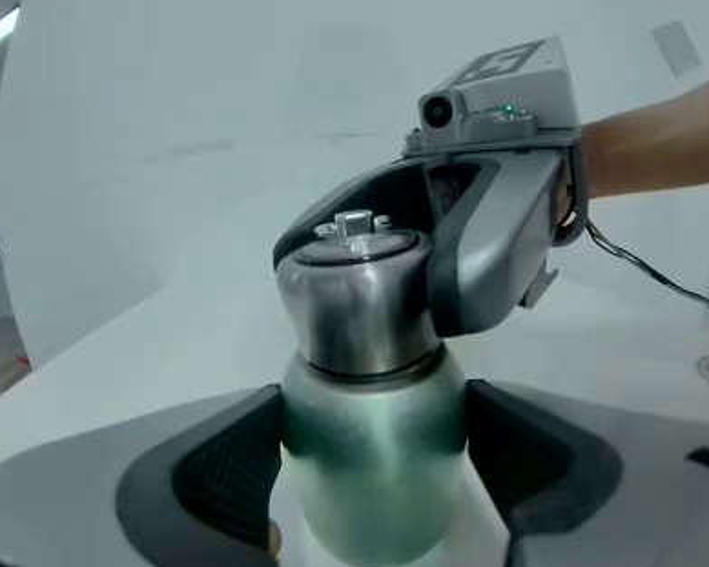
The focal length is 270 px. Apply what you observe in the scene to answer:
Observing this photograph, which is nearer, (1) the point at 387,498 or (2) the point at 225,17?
(1) the point at 387,498

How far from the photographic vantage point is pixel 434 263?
68 mm

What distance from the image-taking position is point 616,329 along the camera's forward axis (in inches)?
11.07

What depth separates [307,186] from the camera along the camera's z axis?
0.517 m

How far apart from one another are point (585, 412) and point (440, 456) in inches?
2.14

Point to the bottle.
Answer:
(369, 474)

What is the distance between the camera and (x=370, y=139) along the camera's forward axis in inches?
19.82

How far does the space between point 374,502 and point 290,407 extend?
0.050 m

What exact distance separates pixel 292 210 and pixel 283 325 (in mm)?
254

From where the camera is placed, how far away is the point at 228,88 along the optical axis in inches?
17.49

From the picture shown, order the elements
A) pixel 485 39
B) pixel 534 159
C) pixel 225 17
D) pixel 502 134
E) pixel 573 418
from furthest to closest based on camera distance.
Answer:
pixel 485 39 → pixel 225 17 → pixel 502 134 → pixel 534 159 → pixel 573 418

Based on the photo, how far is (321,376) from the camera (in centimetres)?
9.4

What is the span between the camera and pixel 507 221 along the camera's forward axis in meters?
0.065

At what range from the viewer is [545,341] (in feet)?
0.940

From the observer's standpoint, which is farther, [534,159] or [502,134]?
[502,134]

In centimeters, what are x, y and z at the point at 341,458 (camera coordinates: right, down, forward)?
(-0.5, 6.3, 9.2)

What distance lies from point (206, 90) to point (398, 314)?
61.9 centimetres

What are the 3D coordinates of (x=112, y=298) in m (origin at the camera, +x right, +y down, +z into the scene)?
(-0.568, 0.047, 0.534)
